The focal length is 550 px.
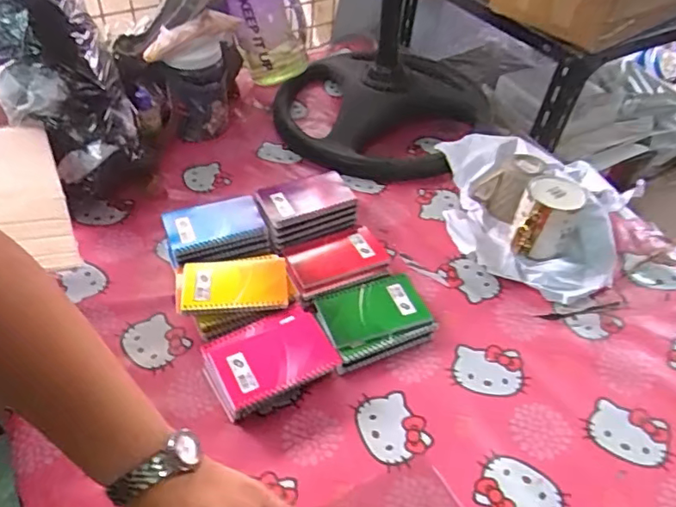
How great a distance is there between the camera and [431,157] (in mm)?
945

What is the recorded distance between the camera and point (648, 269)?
0.80 meters

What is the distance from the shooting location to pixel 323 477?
1.883 ft

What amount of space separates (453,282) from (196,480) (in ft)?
1.58

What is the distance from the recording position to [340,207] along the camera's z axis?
0.80 metres

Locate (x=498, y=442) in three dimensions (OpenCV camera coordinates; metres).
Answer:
(0.174, 0.205, 0.614)

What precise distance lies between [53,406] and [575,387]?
56.0 centimetres

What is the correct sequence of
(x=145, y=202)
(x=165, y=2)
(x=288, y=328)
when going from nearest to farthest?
(x=288, y=328), (x=145, y=202), (x=165, y=2)

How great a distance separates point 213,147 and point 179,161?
0.07m

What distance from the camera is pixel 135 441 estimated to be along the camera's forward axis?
14.46 inches

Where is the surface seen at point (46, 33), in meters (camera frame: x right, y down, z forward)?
(-0.399, -0.301, 0.732)

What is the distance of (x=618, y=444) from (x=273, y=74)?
2.833ft

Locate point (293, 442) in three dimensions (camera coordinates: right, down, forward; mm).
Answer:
(-49, 205, 600)

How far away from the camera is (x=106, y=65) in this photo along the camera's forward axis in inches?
31.37

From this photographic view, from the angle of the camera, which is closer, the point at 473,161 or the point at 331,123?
the point at 473,161

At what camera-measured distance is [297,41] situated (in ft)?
3.60

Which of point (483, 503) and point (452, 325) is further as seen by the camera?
point (452, 325)

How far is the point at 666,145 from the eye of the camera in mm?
1168

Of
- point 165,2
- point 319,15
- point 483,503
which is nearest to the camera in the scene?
point 483,503

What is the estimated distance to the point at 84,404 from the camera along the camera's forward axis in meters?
0.36

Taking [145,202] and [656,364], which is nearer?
[656,364]

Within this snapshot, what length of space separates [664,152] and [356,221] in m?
0.76

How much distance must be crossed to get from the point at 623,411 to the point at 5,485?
4.218ft
